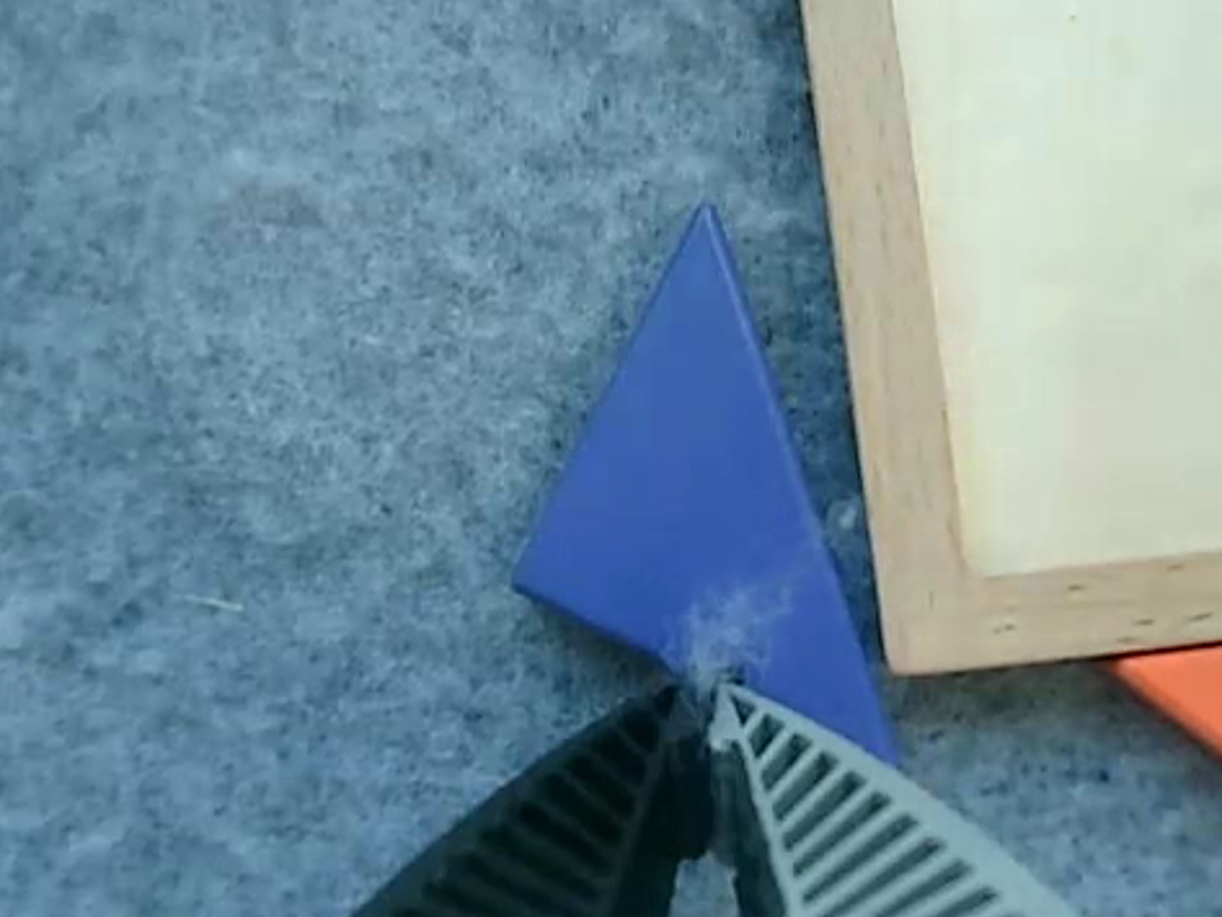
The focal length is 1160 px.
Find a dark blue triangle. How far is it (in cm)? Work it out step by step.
Pixel: (693, 494)
Edge pixels: (515, 575), (805, 480)
Size in the image = √((805 − 515)² + (575 − 480)²) = 305 px
Physical size ≈ 3.2 cm
Depth = focal length × physical size / size in the image = 1160 × 3.2 / 305 = 12.2 cm
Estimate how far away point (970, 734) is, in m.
0.127
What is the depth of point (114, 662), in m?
0.133
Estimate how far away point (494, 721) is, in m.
0.130
